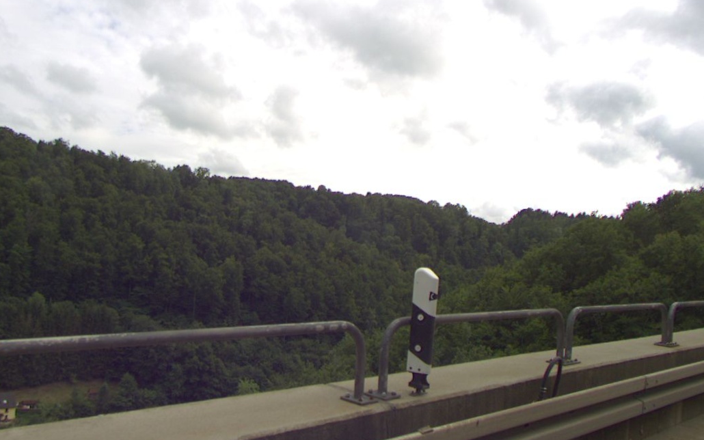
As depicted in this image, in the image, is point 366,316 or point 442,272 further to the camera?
point 442,272

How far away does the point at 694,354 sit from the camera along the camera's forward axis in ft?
23.8

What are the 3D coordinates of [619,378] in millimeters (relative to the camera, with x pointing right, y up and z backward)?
(2041, -1203, -5615)

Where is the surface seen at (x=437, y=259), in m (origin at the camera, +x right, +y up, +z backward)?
(0.44, -0.21, -3.76)

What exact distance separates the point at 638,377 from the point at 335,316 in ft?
10.7

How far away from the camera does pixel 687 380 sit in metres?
6.52

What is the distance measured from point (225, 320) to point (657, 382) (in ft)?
14.5

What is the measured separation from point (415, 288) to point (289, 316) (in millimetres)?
1004

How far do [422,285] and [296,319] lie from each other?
0.97 meters

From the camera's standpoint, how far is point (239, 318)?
2.74m

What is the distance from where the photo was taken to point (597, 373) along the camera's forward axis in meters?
5.35

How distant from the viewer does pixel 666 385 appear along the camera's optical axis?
6.26m

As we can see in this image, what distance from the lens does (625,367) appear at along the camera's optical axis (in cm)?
577

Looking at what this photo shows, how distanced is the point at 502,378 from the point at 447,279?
270 ft

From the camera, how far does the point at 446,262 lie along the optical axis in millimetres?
3708

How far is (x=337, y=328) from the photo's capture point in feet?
11.1

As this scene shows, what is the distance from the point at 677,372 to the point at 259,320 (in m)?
4.62

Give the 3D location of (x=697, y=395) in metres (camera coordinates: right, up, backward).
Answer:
(3.35, -1.70, -7.25)

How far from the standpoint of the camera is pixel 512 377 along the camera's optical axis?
3272 inches
